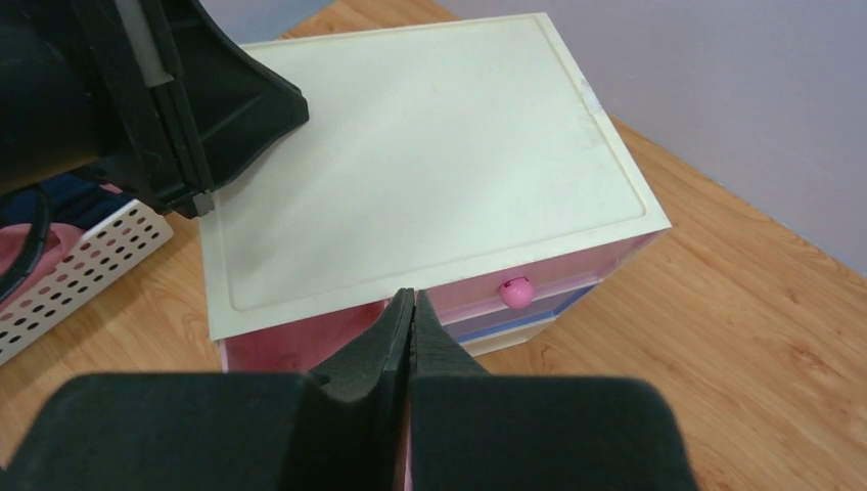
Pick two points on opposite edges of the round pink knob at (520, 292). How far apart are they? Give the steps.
Physical size: about 1.8 cm
Edges: (501, 299), (532, 288)
Size in pixels = sqrt((532 - 501)^2 + (299 - 288)^2) = 33 px
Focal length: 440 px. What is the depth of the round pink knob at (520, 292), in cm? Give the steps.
Depth = focal length * physical size / size in pixels = 440 * 1.8 / 33 = 24.0 cm
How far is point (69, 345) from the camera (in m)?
0.391
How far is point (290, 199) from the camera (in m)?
0.213
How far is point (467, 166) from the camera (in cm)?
23.4
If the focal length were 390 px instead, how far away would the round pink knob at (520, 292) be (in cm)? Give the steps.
Depth = focal length * physical size / size in pixels = 390 * 1.8 / 33 = 21.3 cm
